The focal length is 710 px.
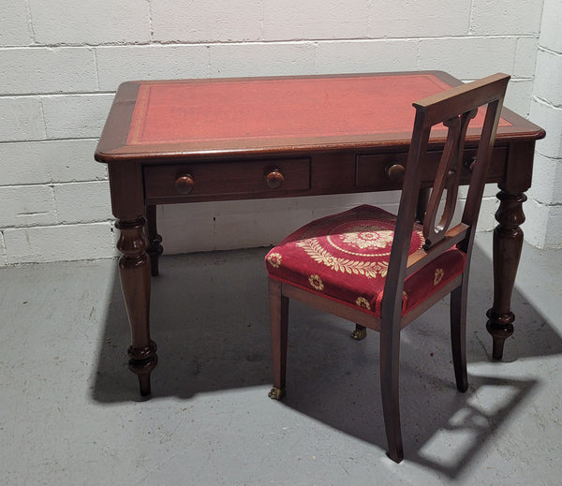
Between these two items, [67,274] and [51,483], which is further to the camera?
[67,274]

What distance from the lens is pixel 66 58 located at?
2.64 meters

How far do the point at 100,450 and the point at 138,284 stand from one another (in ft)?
1.49

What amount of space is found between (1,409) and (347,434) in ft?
3.28

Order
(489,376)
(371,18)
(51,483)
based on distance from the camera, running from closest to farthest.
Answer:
(51,483) → (489,376) → (371,18)

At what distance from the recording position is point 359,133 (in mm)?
1957

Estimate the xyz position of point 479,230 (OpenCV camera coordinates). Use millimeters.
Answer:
(899, -55, 3219)

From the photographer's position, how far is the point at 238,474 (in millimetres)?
1807

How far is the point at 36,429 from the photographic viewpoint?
197 centimetres

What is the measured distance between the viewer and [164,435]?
6.39 ft

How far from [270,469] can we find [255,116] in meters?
1.00

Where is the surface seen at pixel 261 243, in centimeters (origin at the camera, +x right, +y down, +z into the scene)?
(-8, 0, 307)

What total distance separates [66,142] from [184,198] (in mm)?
1068

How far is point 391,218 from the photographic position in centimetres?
211

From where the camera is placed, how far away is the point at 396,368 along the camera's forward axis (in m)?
1.80

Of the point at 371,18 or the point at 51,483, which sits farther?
the point at 371,18

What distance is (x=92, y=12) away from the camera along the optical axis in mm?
2586

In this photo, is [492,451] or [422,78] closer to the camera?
[492,451]

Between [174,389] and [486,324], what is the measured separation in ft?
3.29

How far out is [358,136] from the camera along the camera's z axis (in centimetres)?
193

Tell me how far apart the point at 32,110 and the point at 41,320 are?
2.64 ft

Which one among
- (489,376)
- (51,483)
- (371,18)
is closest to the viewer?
(51,483)

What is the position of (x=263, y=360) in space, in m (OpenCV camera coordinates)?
(-0.06, 0.38, 2.28)
